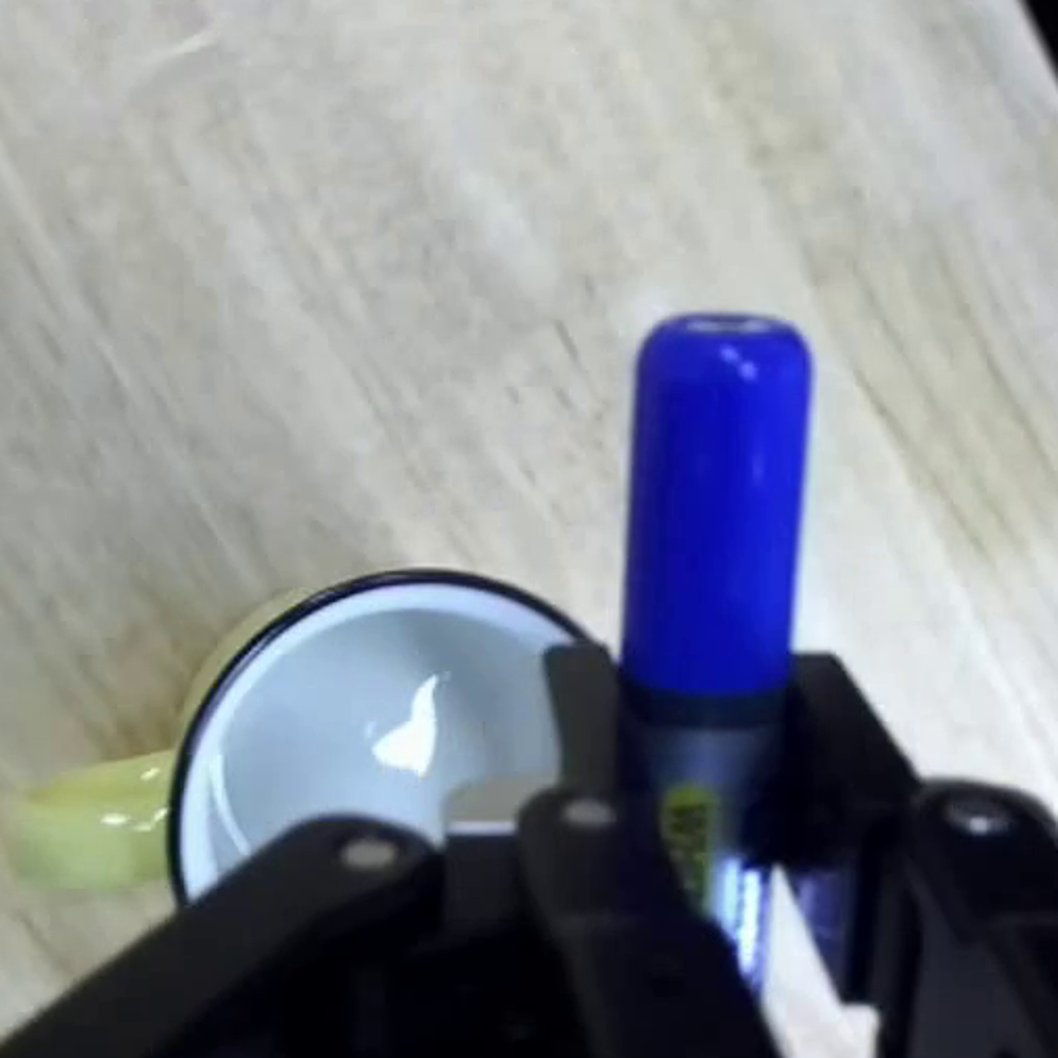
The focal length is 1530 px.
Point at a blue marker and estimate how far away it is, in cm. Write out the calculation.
Pixel: (720, 400)
Opposite edges: (622, 640), (791, 651)
Size in the image = √((791 - 622)² + (651 - 640)²) = 169 px
True size ≈ 1.8 cm
Depth = focal length × true size / size in the image = 1530 × 1.8 / 169 = 16.3 cm
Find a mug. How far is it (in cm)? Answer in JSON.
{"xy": [366, 703], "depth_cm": 31.4}
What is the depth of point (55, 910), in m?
0.360
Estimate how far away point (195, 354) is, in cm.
35.9
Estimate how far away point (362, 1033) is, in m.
0.118
